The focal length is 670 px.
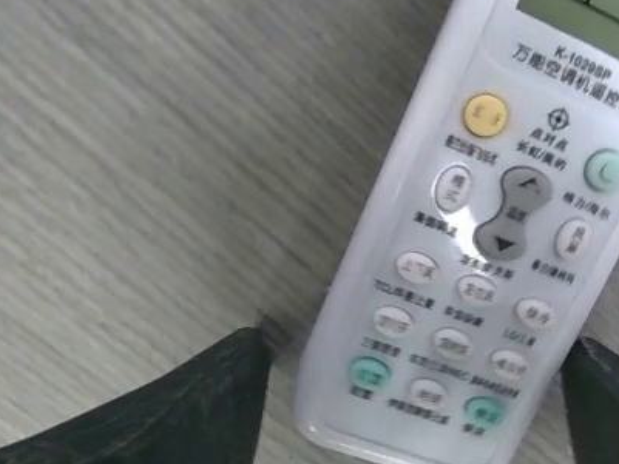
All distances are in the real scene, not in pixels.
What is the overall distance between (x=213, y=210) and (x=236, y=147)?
0.015 m

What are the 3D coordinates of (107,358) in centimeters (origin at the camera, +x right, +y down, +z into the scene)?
(-4.5, 2.9, 16.1)

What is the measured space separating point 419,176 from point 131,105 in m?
0.063

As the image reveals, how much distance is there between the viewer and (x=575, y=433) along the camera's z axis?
120 mm

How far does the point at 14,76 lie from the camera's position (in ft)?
0.490

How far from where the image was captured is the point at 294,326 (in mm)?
154

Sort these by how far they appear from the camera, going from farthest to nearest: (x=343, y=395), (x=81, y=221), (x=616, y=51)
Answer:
(x=81, y=221), (x=343, y=395), (x=616, y=51)

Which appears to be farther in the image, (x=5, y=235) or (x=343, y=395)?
(x=5, y=235)

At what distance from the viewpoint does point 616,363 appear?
11.1 cm

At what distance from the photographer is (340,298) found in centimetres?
13.0

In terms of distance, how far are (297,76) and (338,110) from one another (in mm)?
11

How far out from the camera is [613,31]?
0.112 m

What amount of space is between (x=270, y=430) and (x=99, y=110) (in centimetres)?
8.1

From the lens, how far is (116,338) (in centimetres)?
16.0

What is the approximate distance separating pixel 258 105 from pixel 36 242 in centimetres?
5.8

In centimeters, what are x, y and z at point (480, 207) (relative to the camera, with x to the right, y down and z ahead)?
(3.2, -0.5, 12.2)

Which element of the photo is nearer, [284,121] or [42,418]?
[284,121]

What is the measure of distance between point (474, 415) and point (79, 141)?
0.100m

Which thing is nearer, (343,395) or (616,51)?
(616,51)

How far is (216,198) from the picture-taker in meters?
0.150

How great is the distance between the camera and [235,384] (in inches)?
4.74

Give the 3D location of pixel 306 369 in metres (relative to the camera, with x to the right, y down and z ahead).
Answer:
(0.000, 0.028, 0.136)

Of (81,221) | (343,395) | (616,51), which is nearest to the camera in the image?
(616,51)
